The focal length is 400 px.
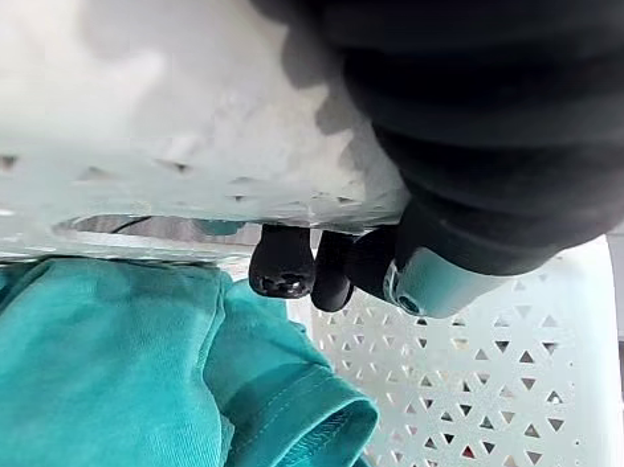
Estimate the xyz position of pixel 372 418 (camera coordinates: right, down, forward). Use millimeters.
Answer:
(23, 69, 152)

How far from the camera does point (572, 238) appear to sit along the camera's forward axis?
0.236 ft

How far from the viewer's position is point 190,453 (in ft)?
0.378

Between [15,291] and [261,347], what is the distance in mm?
80

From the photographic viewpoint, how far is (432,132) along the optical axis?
58 millimetres

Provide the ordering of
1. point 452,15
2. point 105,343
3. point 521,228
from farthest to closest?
point 105,343 > point 521,228 > point 452,15

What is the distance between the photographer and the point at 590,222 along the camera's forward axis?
0.067 meters

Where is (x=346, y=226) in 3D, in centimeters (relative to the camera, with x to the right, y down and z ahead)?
(1.1, -0.2, 12.3)

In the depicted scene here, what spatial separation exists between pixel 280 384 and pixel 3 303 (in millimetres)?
88

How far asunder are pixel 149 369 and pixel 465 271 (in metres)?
0.090

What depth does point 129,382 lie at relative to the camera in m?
0.114

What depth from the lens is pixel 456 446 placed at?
7.52 inches

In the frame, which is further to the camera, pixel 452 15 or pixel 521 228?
pixel 521 228

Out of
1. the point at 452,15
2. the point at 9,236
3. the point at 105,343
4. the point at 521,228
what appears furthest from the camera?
the point at 105,343

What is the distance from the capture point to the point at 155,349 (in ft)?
0.391

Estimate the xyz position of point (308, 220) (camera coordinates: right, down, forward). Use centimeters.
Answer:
(-0.1, -0.4, 10.9)

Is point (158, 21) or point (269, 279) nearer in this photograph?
point (158, 21)

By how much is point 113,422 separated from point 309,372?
63 millimetres

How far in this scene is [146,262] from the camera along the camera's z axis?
14.0cm

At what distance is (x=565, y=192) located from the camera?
5.9cm

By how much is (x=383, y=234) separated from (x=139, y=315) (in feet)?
0.257
